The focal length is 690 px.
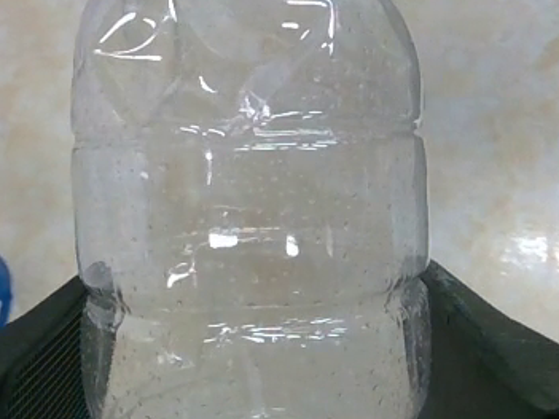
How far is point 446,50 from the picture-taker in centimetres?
42.9

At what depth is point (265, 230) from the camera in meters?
0.097

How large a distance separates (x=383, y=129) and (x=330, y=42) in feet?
0.050

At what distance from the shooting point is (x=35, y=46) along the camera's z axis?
511 millimetres

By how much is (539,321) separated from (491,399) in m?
0.284

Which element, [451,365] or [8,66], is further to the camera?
[8,66]

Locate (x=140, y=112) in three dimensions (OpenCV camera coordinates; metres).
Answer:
(-0.020, -0.014, 0.097)

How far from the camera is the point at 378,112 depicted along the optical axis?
0.334 ft

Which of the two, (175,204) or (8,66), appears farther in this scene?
(8,66)

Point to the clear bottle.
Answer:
(246, 155)

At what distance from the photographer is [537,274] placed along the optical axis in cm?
36.8

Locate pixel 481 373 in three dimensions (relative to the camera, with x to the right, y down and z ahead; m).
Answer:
(0.029, 0.024, 0.100)

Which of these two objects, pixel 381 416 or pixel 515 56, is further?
pixel 515 56

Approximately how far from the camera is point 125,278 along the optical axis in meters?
0.100

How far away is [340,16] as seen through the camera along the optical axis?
0.327 feet

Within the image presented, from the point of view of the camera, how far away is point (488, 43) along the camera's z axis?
16.69 inches

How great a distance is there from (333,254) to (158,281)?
25mm
